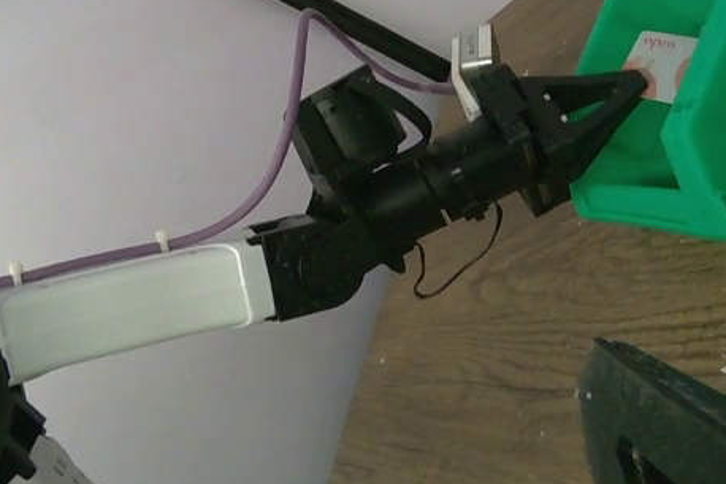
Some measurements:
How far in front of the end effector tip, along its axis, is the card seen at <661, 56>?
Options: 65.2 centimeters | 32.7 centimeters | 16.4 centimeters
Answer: 32.7 centimeters
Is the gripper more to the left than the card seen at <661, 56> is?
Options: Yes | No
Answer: Yes
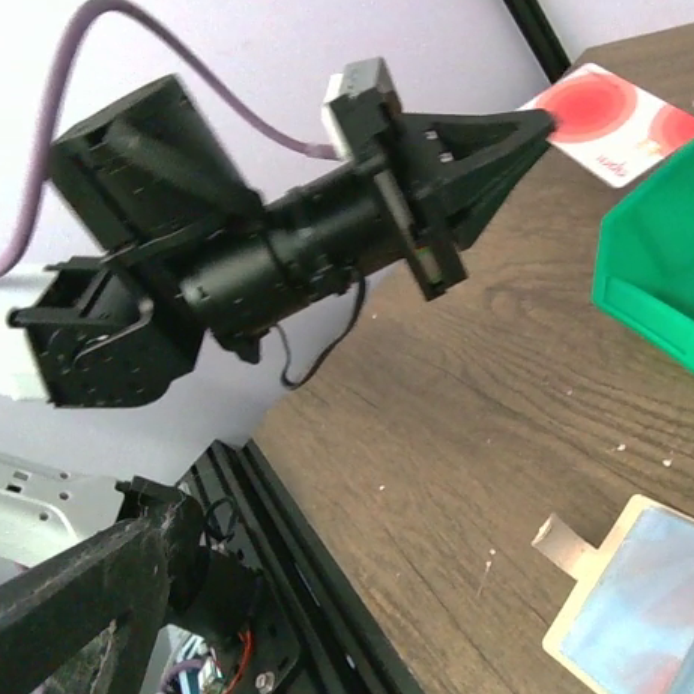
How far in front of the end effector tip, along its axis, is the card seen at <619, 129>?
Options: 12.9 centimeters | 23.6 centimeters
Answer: 23.6 centimeters
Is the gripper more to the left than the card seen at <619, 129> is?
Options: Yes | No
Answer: Yes
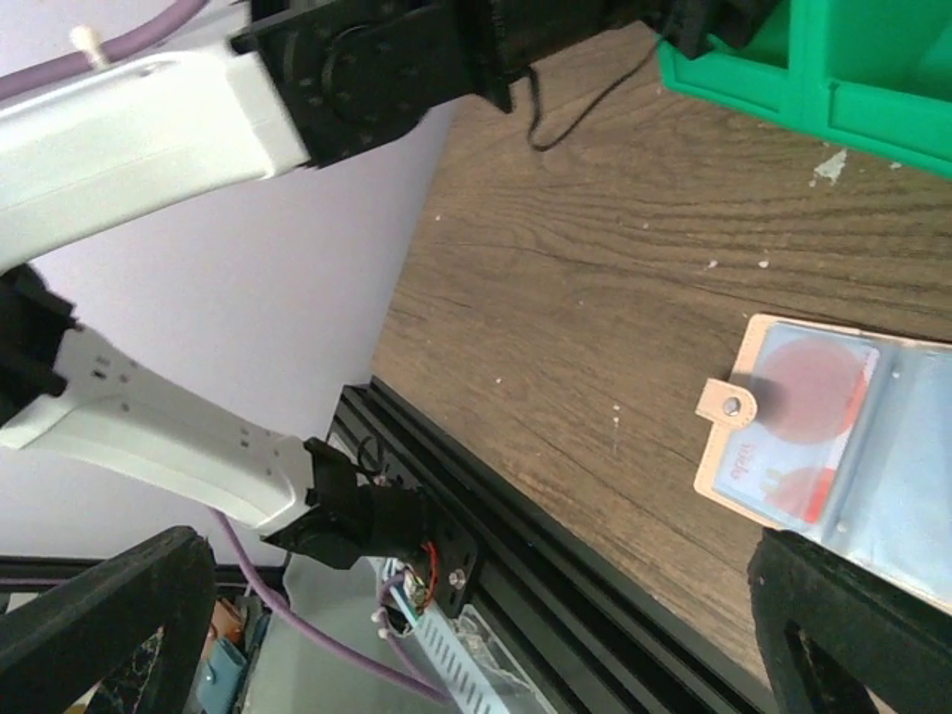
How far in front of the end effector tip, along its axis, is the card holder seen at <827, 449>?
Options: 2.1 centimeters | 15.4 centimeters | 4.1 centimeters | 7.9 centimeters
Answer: 15.4 centimeters
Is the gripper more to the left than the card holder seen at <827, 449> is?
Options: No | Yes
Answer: Yes
